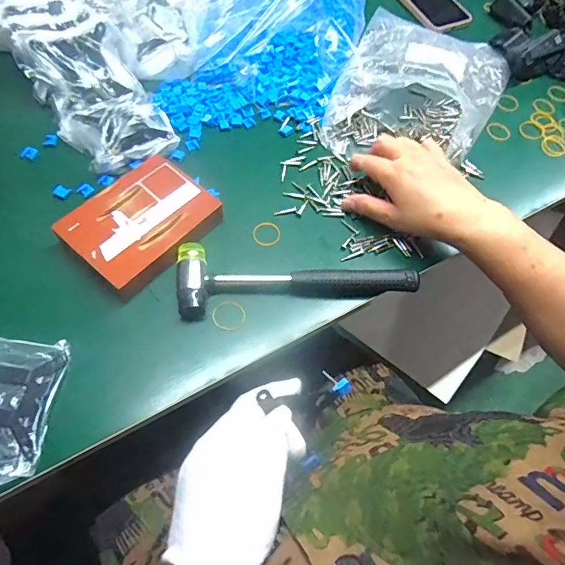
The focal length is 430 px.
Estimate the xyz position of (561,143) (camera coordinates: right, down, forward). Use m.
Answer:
(0.374, -0.186, 0.580)

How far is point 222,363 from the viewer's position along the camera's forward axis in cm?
40.4

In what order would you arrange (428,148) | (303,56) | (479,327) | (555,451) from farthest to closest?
(479,327), (303,56), (428,148), (555,451)

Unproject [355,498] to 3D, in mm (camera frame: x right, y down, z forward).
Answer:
(44, 129, 260)

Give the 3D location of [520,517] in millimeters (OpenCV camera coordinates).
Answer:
(109, 108, 198)

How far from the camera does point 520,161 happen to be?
570 mm

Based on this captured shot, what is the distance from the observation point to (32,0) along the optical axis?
20.63 inches

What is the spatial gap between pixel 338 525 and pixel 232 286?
0.24 metres

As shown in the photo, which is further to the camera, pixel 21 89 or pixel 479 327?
pixel 479 327

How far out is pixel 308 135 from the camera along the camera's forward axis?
545 mm

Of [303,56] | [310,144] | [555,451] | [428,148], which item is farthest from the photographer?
[303,56]

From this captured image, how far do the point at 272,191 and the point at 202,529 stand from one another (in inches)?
13.86

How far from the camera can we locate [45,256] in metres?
0.46

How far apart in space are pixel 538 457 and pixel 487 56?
0.59 metres

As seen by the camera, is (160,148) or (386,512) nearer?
(386,512)

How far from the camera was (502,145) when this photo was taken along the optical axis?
0.57m

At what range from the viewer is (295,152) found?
53.3cm

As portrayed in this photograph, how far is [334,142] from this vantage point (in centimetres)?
54.2

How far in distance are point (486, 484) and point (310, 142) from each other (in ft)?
1.40

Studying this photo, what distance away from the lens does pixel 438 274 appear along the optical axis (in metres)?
0.77

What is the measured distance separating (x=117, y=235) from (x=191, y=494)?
25.2 cm

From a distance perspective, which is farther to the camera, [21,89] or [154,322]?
[21,89]

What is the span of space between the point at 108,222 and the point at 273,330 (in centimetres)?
19.7
